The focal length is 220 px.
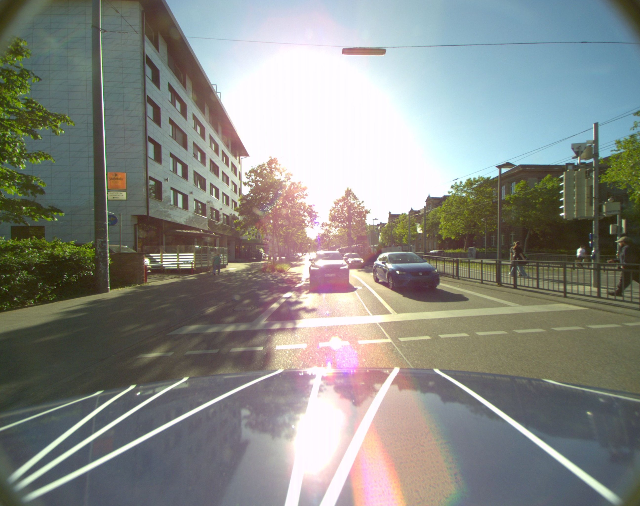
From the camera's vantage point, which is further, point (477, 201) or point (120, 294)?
point (477, 201)

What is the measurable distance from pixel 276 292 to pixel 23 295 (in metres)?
7.59

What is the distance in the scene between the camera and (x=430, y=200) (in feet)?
238

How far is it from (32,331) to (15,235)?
18.8 metres

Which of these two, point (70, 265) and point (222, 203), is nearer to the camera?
point (70, 265)

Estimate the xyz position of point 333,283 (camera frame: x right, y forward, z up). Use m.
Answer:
(0.66, 12.44, -1.54)

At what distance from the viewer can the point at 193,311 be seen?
6.71 meters

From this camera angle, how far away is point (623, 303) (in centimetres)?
604

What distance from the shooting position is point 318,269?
1008cm

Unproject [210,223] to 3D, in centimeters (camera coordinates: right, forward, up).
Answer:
(-1360, 2756, 395)

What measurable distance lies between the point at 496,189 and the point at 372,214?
21.8 m

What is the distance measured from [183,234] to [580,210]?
84.7 ft

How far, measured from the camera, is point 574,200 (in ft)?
24.7

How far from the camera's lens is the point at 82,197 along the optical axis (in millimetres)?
15853

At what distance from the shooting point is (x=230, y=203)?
3497 cm

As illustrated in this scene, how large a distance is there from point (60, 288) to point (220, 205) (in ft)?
82.6

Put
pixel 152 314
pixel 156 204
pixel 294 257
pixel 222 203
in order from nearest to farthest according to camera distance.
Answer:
1. pixel 152 314
2. pixel 156 204
3. pixel 222 203
4. pixel 294 257

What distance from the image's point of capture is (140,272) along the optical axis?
1099 cm

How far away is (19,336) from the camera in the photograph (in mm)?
4659

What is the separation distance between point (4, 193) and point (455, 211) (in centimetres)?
5075

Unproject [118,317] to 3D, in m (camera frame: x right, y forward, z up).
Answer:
(-5.35, 5.94, -1.65)

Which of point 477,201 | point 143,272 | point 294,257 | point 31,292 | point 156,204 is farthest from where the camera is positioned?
point 294,257

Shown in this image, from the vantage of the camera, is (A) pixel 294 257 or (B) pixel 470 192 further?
(A) pixel 294 257
